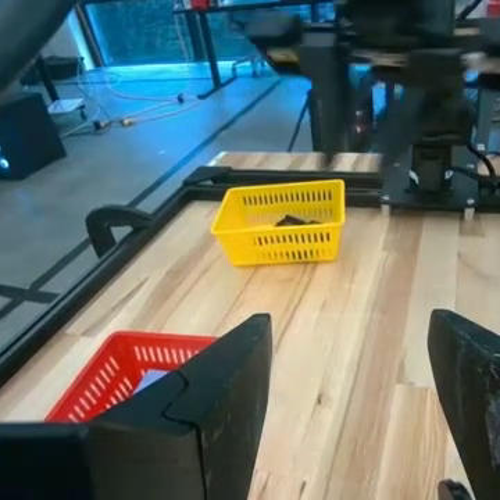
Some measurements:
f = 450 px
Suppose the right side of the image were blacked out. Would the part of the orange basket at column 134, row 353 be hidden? no
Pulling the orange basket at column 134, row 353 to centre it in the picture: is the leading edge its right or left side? right
